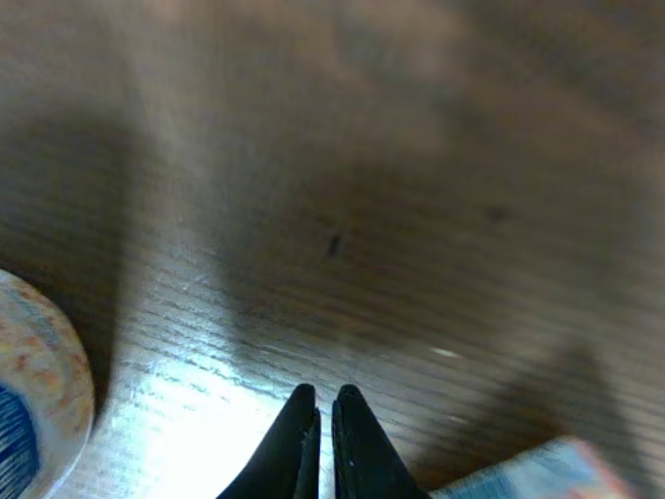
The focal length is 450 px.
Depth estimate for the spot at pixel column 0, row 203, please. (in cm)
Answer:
Approx. 10.8 centimetres
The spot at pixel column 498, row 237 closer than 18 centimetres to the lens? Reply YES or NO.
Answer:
YES
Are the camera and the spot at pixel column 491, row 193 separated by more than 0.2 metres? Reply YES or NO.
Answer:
NO
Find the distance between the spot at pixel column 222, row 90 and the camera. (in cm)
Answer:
Approx. 10.4 centimetres
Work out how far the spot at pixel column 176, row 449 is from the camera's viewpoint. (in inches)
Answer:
Approx. 4.7 inches
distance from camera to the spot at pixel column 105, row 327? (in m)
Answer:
Approx. 0.113 metres
